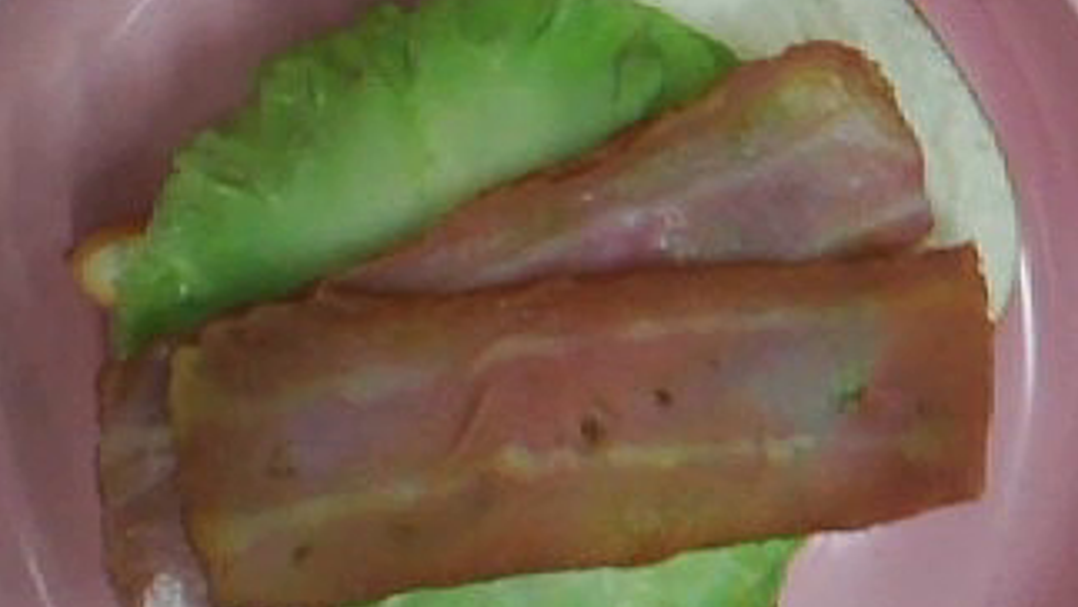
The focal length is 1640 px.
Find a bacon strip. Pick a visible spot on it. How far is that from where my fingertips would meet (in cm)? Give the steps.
Where the fingertips would meet: at (573, 532), depth ≈ 12.1 cm
Bacon strip: at (375, 441), depth ≈ 23.6 cm
Forward = object depth - fingertip depth = 23.6 - 12.1 = 11.5 cm
Right of the fingertips ≈ -2.8 cm
Down from the fingertips ≈ 1.7 cm
Total distance = √(forward² + right² + down²) = √(11.5² + (-2.8)² + 1.7²) = 12.0 cm
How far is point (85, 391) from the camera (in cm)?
25.1
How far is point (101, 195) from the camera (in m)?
0.251
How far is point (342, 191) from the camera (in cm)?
23.9
